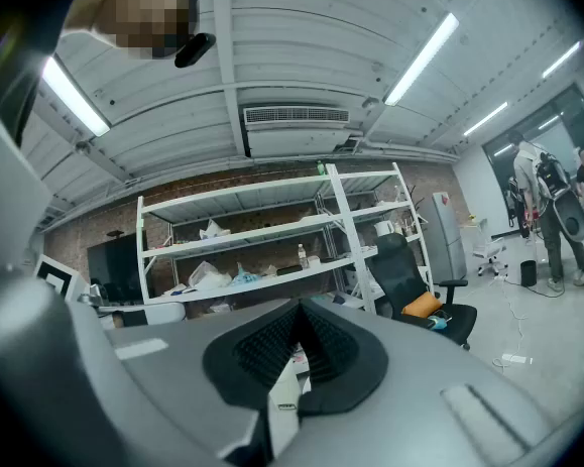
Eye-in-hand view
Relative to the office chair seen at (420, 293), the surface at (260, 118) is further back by thirty-nine centimetres.
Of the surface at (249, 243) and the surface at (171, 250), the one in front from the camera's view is the surface at (171, 250).
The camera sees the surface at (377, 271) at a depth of one hundred two centimetres.
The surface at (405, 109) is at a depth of one hundred fifty-four centimetres.
